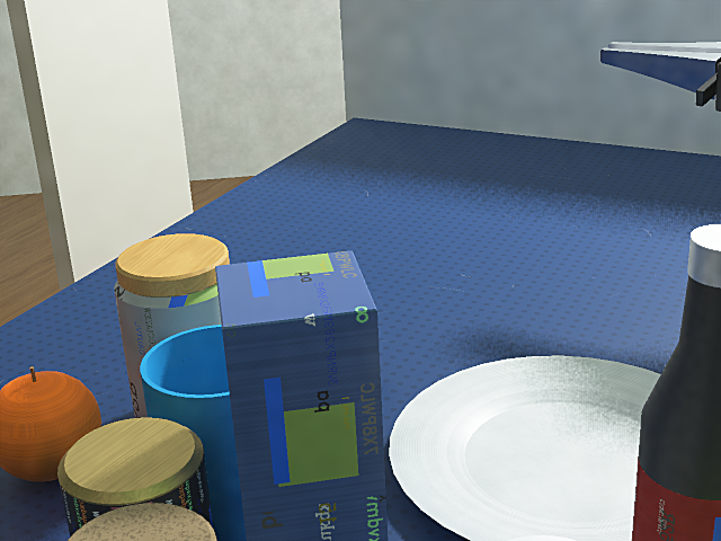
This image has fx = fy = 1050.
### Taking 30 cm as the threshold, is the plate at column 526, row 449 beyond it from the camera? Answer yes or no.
yes

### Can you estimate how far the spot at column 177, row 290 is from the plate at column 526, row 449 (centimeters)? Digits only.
25.6

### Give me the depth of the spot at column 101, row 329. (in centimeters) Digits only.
90.6

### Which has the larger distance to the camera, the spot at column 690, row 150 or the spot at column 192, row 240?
spot at column 690, row 150

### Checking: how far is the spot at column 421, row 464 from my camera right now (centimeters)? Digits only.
68.4

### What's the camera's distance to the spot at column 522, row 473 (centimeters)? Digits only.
68.3

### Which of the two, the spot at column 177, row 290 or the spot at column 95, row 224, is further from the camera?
spot at column 95, row 224

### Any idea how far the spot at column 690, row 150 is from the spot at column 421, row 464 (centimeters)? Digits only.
71.7

